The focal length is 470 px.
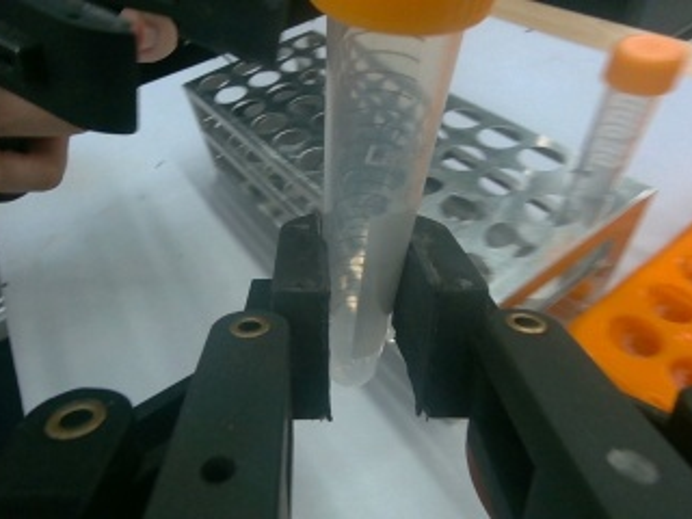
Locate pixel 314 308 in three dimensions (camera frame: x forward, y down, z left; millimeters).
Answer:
(75, 8, 5)

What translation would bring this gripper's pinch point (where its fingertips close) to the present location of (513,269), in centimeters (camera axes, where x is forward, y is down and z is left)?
(5.1, -0.3, -5.4)

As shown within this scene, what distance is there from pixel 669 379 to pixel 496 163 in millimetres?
102

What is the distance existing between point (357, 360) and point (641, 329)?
0.121m

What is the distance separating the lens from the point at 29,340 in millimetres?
257

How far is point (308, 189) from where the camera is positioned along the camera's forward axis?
0.208 meters

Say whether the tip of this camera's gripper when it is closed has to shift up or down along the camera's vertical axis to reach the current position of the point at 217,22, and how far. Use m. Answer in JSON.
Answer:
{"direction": "up", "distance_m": 0.083}

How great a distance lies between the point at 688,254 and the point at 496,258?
86 millimetres

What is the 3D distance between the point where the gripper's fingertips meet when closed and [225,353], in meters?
0.052

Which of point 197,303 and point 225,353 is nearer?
point 225,353

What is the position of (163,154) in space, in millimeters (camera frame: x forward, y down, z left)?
(371, -84, 147)

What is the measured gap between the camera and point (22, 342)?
0.841 ft

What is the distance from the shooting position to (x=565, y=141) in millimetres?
331

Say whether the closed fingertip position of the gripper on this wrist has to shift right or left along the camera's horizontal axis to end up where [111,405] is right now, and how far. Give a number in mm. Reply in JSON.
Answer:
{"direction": "left", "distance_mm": 34}

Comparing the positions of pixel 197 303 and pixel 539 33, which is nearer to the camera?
pixel 197 303

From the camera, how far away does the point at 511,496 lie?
0.209 ft

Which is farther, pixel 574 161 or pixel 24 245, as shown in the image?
pixel 24 245

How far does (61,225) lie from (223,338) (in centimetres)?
31.5

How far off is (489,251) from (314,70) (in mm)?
171

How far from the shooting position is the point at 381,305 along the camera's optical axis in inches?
3.71

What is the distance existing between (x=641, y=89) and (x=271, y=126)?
0.164 meters

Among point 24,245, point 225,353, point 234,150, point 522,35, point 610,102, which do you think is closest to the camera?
point 225,353

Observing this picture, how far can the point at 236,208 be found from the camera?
317 mm

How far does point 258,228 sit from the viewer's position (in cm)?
30.2

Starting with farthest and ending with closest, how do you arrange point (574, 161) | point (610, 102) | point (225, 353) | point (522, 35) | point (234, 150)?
1. point (522, 35)
2. point (234, 150)
3. point (574, 161)
4. point (610, 102)
5. point (225, 353)

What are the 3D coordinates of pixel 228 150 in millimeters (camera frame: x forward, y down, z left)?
(287, -67, 73)

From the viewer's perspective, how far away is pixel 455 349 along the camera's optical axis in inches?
3.16
